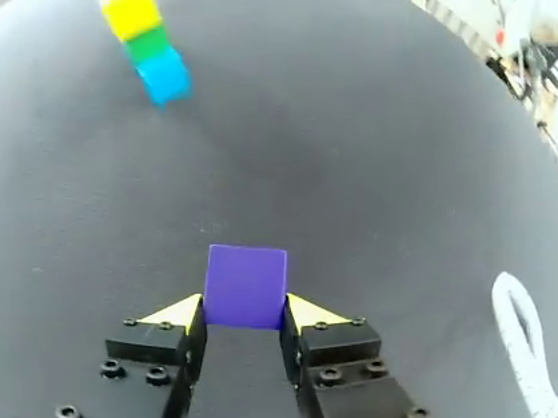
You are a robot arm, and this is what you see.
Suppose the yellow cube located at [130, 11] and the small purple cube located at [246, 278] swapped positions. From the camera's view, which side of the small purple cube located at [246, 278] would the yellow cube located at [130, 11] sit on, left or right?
right
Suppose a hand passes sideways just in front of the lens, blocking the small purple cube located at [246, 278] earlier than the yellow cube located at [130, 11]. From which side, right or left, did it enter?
right
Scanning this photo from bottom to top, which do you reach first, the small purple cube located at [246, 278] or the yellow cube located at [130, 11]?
the small purple cube
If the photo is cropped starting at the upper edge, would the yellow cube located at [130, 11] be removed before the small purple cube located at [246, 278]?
yes
